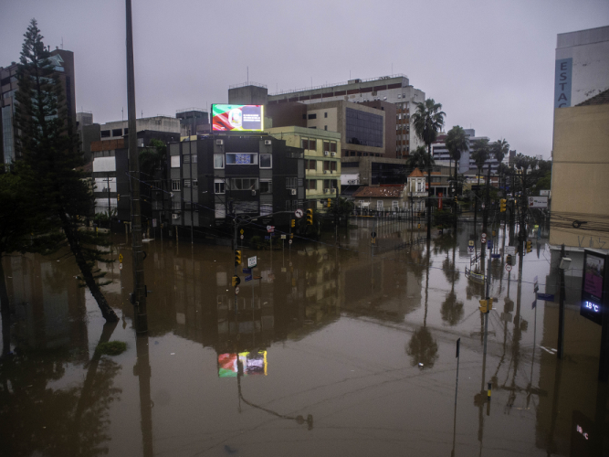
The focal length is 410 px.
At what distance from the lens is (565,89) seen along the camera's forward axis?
2788 cm

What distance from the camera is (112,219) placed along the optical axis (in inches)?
2157

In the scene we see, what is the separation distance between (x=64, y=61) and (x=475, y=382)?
80.4 meters

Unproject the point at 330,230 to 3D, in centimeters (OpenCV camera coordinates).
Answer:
(337, 28, 5297)

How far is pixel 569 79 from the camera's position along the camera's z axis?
27905 mm

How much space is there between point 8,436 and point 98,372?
3.88 meters

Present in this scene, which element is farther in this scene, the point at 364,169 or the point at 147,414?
the point at 364,169

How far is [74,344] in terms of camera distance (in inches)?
653

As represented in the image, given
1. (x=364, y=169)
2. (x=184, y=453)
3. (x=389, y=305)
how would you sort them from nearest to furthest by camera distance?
(x=184, y=453) < (x=389, y=305) < (x=364, y=169)

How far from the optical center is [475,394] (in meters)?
12.8

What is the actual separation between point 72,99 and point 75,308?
6858 centimetres

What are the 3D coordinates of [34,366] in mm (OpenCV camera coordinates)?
(-9550, 4852, 14373)

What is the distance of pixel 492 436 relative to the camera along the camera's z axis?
10.7 m

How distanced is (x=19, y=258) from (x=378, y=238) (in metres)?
36.5

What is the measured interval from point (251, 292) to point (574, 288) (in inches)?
794

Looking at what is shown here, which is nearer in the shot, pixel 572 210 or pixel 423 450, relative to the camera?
pixel 423 450

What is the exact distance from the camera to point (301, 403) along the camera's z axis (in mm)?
12119

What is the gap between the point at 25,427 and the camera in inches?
419

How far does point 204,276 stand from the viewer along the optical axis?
2934 cm

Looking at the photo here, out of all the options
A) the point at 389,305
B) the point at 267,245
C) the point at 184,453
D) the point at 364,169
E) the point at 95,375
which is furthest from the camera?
the point at 364,169

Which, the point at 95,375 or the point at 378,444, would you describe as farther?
the point at 95,375

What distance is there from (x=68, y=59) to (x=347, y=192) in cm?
5623

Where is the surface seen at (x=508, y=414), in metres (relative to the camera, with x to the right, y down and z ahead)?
(5.66, 5.17, 11.63)
